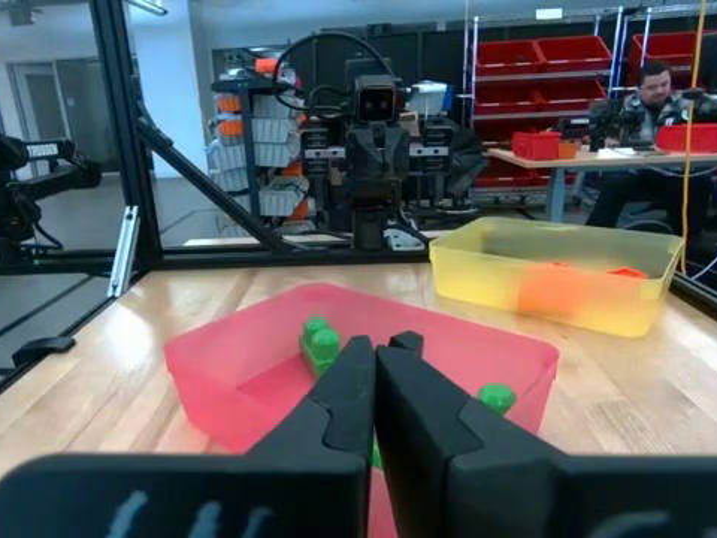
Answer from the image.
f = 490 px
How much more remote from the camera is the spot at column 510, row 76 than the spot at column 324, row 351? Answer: 3337 mm
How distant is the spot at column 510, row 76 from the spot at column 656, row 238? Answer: 3549 mm
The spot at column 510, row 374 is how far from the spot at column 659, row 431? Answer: 112 mm
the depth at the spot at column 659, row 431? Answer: 371 mm
